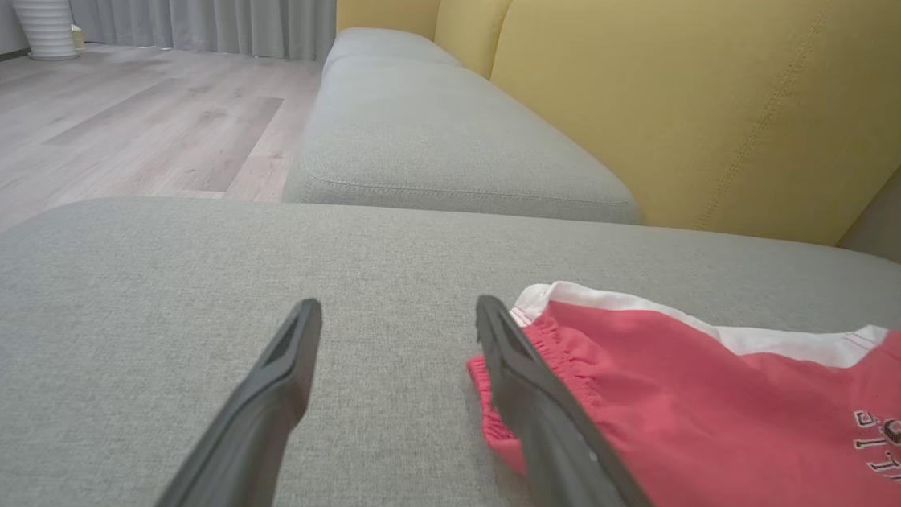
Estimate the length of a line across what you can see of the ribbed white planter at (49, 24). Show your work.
Real span ~ 29.0 cm
Edges: (23, 29), (71, 21)
Span in the image = sqrt((71 - 23)**2 + (29 - 21)**2) = 49 px
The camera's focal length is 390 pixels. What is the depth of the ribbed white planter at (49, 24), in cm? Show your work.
Distance from the camera = focal length * real span / span in the image = 390 * 29.0 / 49 = 230.8 cm
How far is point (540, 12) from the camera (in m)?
1.081
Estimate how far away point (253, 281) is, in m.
0.273
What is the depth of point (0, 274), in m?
0.266
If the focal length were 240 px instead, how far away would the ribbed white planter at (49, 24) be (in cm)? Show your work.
Distance from the camera = focal length * real span / span in the image = 240 * 29.0 / 49 = 142.0 cm
